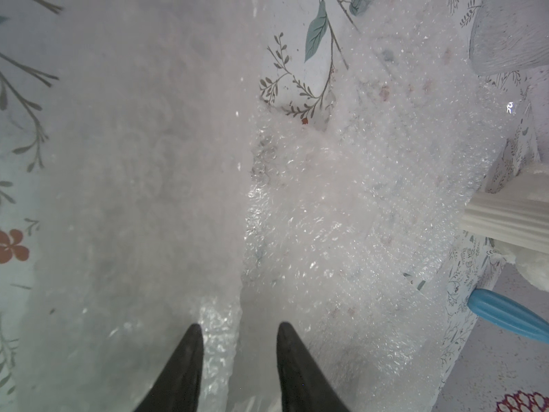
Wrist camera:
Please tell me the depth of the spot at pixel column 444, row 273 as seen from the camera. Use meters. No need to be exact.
It's about 0.40 meters away.
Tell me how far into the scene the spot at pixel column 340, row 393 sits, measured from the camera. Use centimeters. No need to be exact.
It's roughly 32 centimeters from the lens.
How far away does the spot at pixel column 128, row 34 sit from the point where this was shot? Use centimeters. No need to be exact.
11 centimeters or so.
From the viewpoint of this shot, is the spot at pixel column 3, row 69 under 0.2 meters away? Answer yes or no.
yes
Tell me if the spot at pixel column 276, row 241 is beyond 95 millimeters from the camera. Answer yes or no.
yes
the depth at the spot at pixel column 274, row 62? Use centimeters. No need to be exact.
About 16 centimeters from the camera.
